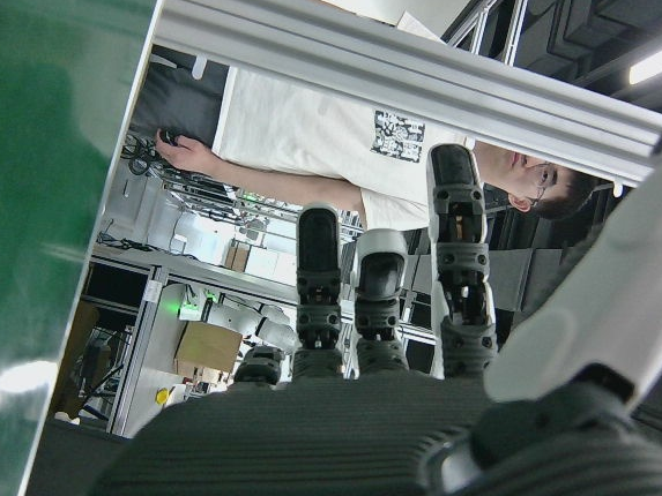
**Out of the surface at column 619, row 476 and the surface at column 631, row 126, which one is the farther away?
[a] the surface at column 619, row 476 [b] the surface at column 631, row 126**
b

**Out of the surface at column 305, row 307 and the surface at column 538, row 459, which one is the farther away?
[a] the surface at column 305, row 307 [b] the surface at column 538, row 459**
a

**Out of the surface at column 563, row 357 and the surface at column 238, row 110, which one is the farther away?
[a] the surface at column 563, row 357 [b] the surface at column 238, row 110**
b

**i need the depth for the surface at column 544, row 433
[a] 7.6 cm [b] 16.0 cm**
a

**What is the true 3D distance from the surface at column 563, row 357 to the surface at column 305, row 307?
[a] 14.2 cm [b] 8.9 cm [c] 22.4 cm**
a

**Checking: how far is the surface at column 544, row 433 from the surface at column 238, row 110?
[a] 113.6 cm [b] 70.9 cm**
a

